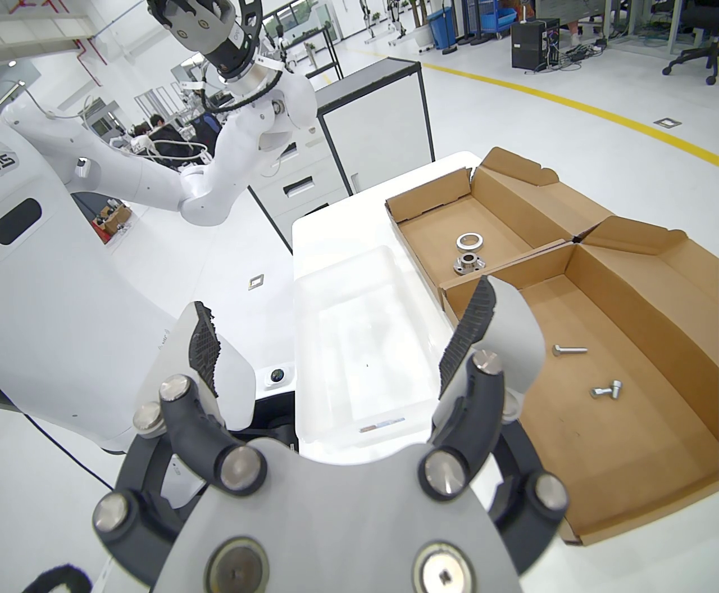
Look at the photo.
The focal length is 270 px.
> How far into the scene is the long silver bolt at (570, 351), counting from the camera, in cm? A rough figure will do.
35cm
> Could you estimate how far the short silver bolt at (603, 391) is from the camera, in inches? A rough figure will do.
12in
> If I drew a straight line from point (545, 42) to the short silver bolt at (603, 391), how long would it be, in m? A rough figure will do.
4.03m
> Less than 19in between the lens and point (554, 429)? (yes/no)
Yes
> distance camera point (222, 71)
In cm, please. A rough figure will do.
32cm
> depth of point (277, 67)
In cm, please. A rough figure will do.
35cm
